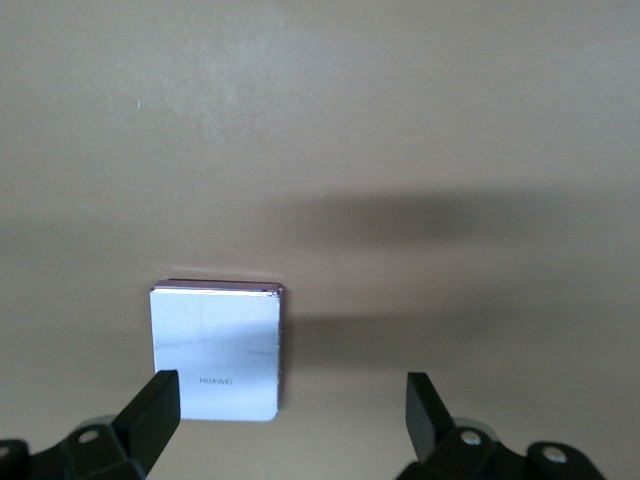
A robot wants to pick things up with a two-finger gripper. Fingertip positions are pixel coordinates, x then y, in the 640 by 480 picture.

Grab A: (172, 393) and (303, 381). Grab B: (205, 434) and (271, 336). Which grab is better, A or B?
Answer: A

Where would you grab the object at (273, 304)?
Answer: [[151, 342], [295, 351]]

